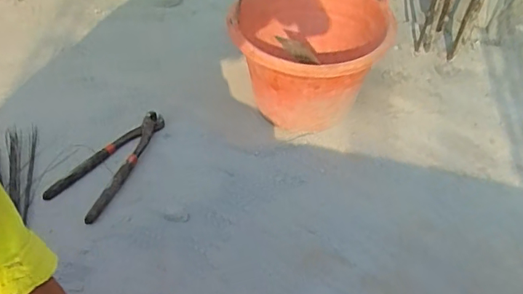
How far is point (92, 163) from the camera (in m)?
0.739
